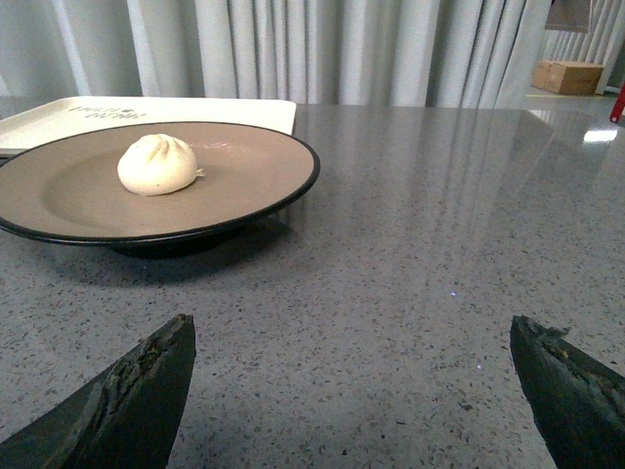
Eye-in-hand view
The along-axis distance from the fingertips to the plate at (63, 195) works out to 167 millimeters.
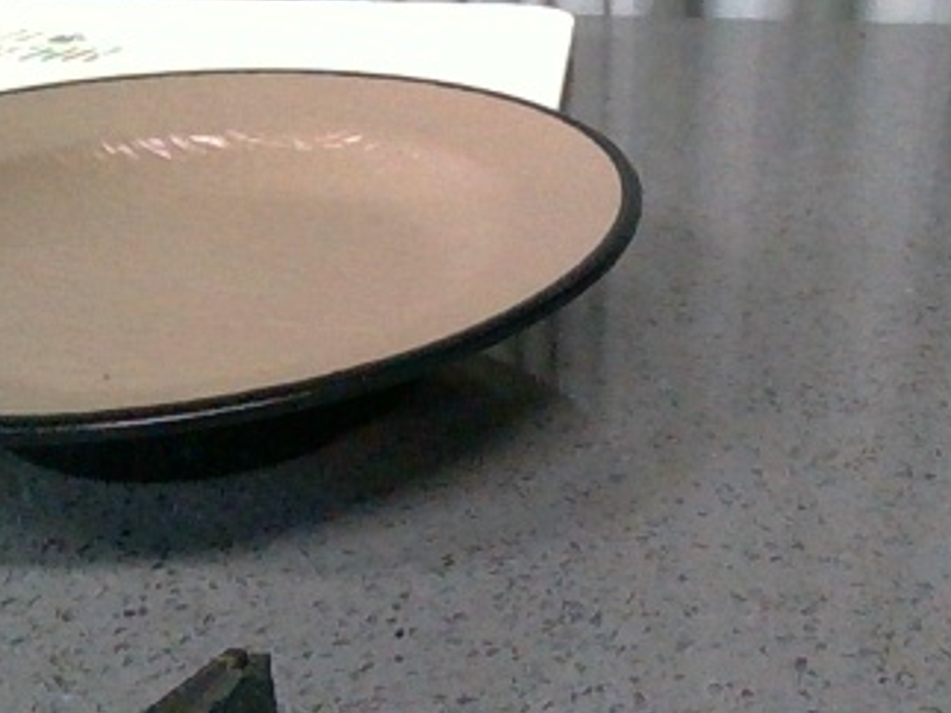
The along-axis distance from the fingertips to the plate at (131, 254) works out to 215 millimeters.
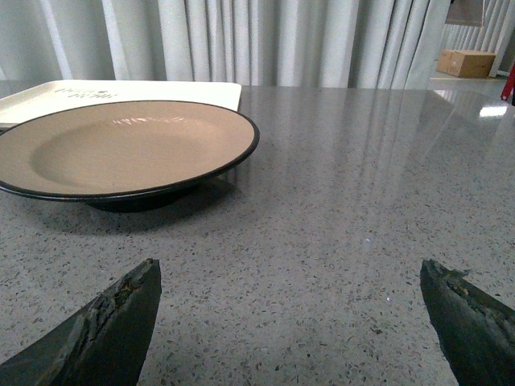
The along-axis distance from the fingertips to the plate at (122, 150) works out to 215 millimeters.
